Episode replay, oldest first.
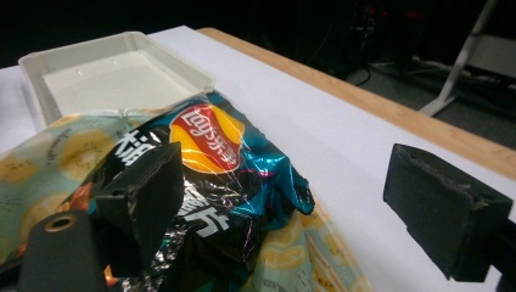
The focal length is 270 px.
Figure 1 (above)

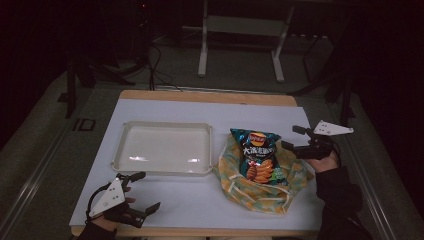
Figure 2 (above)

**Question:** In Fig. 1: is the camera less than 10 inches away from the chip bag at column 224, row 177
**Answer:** yes

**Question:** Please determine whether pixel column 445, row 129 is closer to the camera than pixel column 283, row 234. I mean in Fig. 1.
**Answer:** no

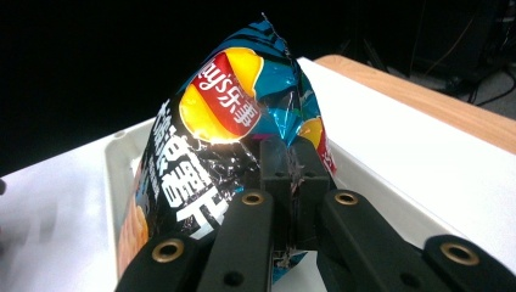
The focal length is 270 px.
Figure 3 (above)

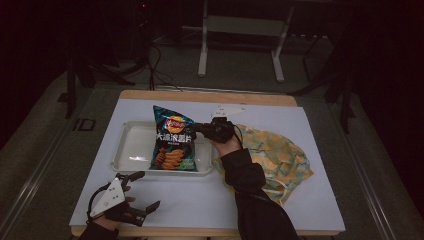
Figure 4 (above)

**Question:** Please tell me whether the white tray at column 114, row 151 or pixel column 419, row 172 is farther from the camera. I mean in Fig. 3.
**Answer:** the white tray at column 114, row 151

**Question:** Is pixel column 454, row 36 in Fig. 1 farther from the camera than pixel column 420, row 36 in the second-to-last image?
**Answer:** yes

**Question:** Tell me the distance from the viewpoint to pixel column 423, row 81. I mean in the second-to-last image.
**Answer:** 53.1 inches

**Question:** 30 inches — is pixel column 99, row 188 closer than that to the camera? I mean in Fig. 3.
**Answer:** yes

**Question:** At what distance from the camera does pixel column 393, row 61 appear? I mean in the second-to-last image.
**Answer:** 51.7 inches

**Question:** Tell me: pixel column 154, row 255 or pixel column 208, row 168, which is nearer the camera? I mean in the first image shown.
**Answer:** pixel column 154, row 255

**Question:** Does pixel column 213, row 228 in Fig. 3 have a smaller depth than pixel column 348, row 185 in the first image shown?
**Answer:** yes

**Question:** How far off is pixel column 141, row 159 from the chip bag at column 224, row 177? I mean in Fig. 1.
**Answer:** 3.5 inches

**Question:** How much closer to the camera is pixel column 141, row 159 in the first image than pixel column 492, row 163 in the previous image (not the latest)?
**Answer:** 6.2 inches

